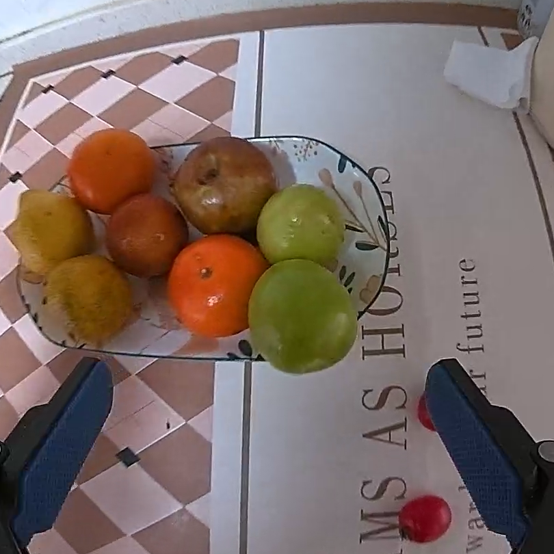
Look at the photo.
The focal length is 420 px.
**Question:** Which way does the white tissue travel if it's shoved outward, away from the photo's middle, left or right?
**Answer:** Right.

**Question:** If sunlight bounced off a mirror at the orange located at 215,273 and landed on the white tissue, which way in the frame would the reflected light travel, right or left?
**Answer:** Right.

**Question:** To put a marker next to the green apple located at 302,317 on the side nearest the orange located at 215,273, should it go on the right or left of the green apple in the photo?
**Answer:** Left.

